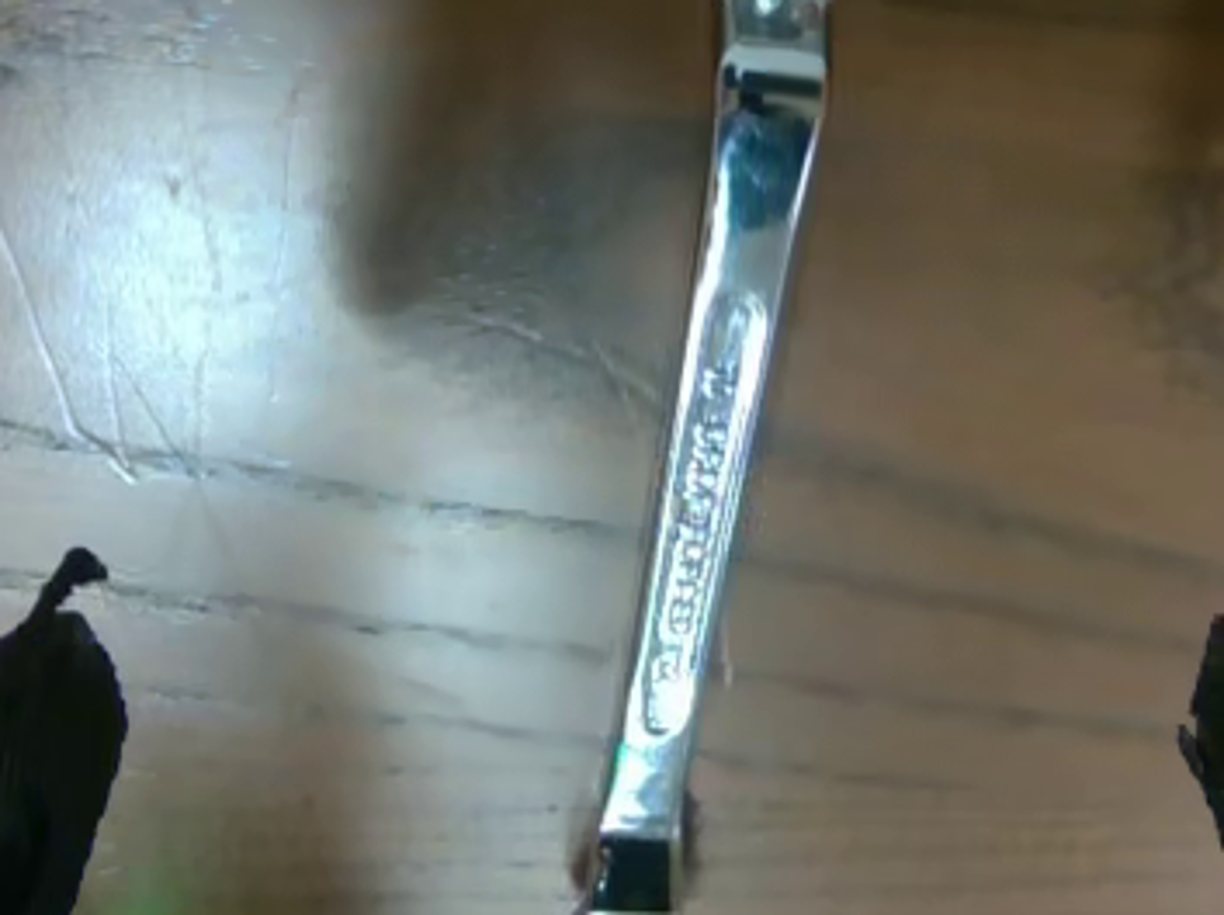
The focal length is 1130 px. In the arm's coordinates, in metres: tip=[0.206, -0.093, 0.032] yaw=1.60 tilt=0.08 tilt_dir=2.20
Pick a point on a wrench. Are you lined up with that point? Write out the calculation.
Wrench: pixel (726, 334)
Spot straight below the gripper: (622, 433)
Error right in the image ≈ 0.011 m
Error up in the image ≈ 0.019 m
Image right, in the arm's axes = (cos(yaw), sin(yaw)) = (cos(1.60), sin(1.60)) = (-0.029, 1.000)
Image up, in the arm's axes = (-sin(yaw), cos(yaw)) = (-1.000, -0.029)
Move = error right × image right + error up × image up = 0.011 × (-0.029, 1.000) + 0.019 × (-1.000, -0.029) = (-0.019, 0.010) m
Goal = tip + move = (0.206, -0.093) + (-0.019, 0.010) = (0.187, -0.083) m
Length of the move = √((-0.019)² + 0.010²) = 0.021 m
Lined up (within 0.02 m)? 0.021 ≥ 0.02, so no
